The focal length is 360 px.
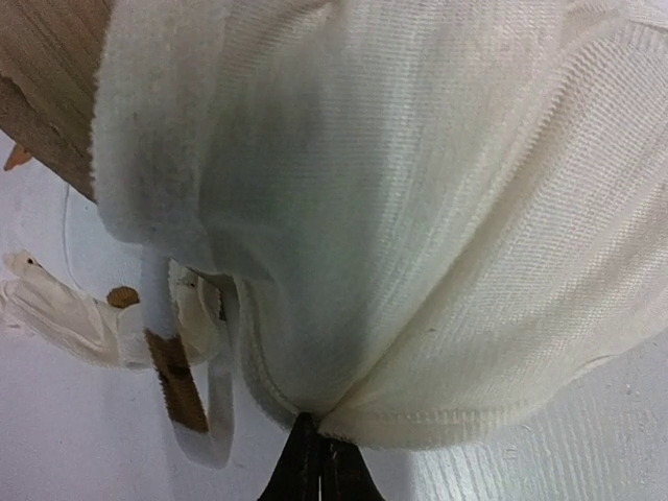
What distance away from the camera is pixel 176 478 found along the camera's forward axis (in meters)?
0.131

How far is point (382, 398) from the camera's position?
98 mm

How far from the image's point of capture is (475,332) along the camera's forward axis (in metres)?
0.099

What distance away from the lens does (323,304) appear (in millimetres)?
88

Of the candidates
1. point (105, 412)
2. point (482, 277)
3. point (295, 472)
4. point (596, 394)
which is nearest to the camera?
point (295, 472)

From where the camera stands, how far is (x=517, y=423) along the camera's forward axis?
123mm

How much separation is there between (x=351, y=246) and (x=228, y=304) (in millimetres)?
93

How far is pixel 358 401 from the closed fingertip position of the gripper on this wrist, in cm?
1.3

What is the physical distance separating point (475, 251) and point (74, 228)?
14.3 centimetres

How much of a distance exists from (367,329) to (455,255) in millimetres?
30

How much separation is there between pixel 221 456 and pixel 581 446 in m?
0.162

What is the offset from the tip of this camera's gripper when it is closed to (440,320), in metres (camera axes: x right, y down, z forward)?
(0.034, -0.031, 0.003)

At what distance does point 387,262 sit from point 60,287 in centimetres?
14.0

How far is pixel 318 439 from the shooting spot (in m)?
0.078

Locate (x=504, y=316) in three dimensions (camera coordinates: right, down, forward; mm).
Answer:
(55, 22, 99)

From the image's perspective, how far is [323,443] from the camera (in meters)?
0.077

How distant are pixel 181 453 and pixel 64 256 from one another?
0.333ft

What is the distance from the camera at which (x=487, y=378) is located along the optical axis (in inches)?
4.07

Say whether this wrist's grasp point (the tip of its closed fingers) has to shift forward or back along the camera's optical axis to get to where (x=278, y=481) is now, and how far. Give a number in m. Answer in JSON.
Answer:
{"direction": "back", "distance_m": 0.032}

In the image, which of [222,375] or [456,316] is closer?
[456,316]

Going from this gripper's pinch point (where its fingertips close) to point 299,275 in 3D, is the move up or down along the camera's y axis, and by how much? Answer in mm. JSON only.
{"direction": "up", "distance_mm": 45}

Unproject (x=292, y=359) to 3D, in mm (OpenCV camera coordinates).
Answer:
(-9, 32, 96)

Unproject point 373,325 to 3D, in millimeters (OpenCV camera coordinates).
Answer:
(13, 21, 92)

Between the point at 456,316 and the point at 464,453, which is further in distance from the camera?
the point at 464,453

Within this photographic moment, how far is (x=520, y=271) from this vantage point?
94mm

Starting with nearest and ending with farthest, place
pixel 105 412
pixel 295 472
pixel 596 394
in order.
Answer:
pixel 295 472, pixel 596 394, pixel 105 412

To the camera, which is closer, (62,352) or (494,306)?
(494,306)
